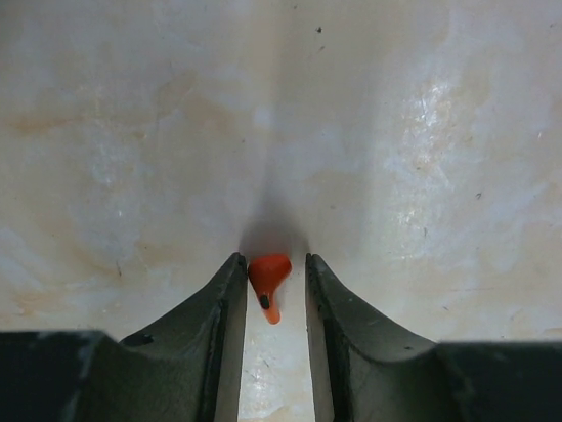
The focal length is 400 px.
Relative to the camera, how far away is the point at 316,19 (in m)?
0.12

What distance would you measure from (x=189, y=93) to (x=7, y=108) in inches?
2.31

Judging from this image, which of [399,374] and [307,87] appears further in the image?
[307,87]

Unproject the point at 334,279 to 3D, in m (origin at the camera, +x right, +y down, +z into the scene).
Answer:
(0.016, 0.020, 0.118)

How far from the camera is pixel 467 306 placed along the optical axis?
0.549 feet

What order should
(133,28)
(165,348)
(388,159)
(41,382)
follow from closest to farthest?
(41,382)
(165,348)
(133,28)
(388,159)

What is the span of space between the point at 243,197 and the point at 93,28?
70 millimetres

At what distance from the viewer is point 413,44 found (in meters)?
0.12

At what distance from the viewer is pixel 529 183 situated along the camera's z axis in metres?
0.14

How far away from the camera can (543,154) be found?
0.14m

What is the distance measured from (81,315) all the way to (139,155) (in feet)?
0.25

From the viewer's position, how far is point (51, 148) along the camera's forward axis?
0.431ft

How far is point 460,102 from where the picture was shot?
0.13 m

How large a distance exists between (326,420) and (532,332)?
135 millimetres

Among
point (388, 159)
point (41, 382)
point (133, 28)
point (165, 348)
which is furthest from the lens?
point (388, 159)

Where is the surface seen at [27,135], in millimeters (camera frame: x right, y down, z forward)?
(-84, -25, 129)

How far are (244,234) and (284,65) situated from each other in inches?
2.39

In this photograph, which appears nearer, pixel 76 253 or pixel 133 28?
pixel 133 28

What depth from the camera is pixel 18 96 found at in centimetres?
12.4

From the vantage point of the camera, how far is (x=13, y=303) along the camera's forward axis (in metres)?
0.16

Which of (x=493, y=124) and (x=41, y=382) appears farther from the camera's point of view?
(x=493, y=124)

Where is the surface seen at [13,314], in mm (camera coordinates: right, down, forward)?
(-109, 42, 159)

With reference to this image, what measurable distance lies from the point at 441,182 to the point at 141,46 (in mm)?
110
